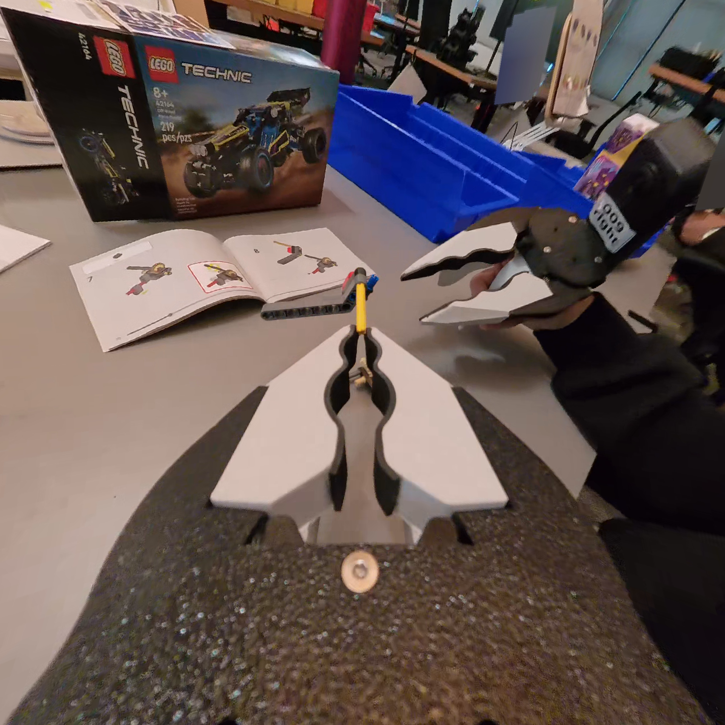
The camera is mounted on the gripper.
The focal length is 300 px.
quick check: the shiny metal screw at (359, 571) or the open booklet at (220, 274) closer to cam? The shiny metal screw
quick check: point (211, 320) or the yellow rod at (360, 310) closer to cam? The yellow rod at (360, 310)
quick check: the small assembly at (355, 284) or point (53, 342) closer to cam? The small assembly at (355, 284)
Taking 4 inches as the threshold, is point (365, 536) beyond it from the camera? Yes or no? Yes
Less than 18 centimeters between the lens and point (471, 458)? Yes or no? Yes
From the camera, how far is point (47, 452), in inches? Approximately 6.8 inches
